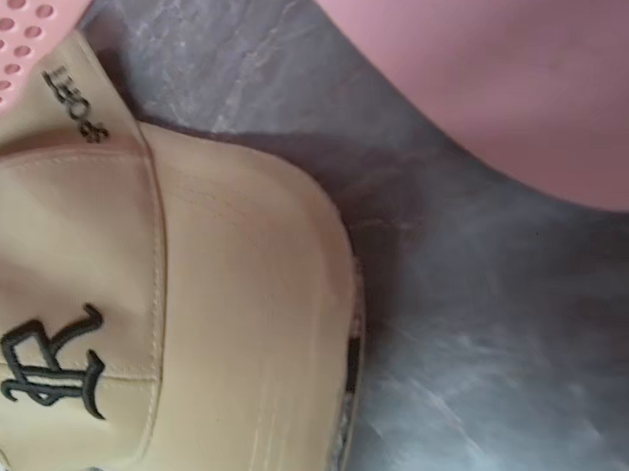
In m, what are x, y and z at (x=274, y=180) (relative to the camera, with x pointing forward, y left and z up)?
(0.158, 0.015, 0.018)

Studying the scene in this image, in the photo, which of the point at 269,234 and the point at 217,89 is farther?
the point at 217,89

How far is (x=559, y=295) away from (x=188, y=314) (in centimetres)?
10.9

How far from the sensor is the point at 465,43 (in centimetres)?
13.0

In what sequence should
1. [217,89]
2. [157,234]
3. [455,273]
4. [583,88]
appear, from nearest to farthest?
[583,88] → [455,273] → [157,234] → [217,89]

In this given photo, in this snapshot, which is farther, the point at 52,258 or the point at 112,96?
the point at 112,96

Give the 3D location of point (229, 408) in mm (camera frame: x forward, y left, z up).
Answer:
(144, 29, -55)

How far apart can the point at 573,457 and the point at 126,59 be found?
226mm

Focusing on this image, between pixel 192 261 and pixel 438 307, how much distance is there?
3.26 inches

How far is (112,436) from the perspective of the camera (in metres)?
0.15

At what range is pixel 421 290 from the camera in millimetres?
150

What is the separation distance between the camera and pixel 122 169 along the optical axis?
0.17m

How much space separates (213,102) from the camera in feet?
0.61

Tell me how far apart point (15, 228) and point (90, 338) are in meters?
0.06

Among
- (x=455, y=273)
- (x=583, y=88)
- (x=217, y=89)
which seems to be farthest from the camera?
(x=217, y=89)

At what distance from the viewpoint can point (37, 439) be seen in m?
0.15

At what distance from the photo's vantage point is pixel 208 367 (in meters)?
0.15

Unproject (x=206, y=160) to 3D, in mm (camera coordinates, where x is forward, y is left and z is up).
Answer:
(174, 43, 28)

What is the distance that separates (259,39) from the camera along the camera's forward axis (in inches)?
6.94

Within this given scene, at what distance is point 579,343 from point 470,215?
40mm

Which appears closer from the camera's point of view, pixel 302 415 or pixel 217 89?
pixel 302 415

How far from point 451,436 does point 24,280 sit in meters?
0.16

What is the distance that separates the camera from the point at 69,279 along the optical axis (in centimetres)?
15.6
